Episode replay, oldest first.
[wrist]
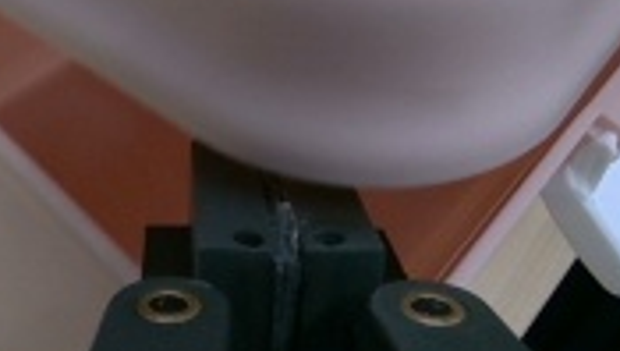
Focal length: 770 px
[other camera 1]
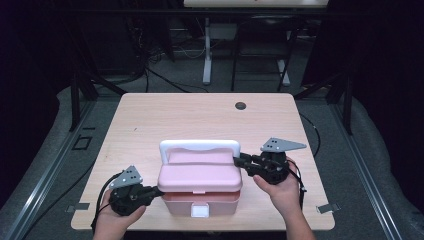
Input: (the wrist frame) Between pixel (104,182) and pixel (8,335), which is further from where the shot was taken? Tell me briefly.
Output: Farther: pixel (104,182)
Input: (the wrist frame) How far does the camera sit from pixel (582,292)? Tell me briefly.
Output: 405 millimeters or so.
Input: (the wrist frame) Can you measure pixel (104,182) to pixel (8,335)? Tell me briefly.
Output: That's roughly 82 millimeters.
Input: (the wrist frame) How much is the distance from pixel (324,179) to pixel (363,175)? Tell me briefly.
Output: Approximately 4 millimeters.
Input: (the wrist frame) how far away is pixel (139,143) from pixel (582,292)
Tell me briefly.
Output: Estimated: 246 millimeters.
